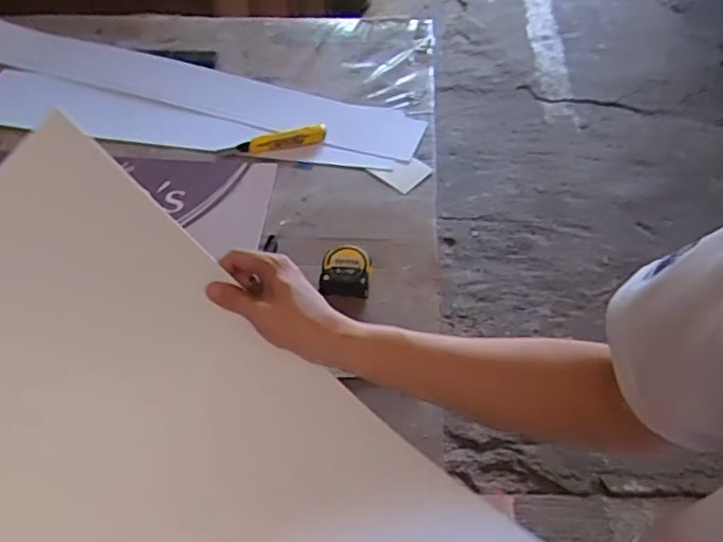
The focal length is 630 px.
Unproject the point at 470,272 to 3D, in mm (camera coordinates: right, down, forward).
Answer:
(316, 4, 1835)

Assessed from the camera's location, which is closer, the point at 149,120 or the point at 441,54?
the point at 149,120

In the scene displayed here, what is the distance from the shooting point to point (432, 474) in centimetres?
55.4

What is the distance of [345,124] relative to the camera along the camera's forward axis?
1070mm

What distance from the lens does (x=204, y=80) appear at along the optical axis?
3.681 feet

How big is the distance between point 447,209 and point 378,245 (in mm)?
1110

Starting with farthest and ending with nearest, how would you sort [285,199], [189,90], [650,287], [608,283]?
1. [608,283]
2. [189,90]
3. [285,199]
4. [650,287]

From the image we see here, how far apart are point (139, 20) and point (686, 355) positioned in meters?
1.195

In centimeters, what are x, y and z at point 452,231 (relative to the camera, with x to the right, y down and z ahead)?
(27.8, -12.1, 193.6)

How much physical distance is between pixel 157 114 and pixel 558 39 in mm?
1931

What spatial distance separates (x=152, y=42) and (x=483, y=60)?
156.0cm

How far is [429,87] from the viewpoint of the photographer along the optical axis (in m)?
1.117

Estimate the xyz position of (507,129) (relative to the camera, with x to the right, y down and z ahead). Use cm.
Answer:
(50.9, -49.4, 220.7)

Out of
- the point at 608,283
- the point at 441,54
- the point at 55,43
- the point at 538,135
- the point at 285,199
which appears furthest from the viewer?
the point at 441,54

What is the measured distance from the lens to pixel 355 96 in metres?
1.121

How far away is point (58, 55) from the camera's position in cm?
120.7

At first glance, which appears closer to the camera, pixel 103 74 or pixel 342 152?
pixel 342 152

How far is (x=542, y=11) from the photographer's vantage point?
2.666 meters

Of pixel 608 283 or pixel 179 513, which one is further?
pixel 608 283

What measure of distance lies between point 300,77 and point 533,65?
5.111 feet

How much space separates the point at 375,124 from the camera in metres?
1.063

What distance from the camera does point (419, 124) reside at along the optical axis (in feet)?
3.510

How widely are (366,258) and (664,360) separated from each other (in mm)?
493
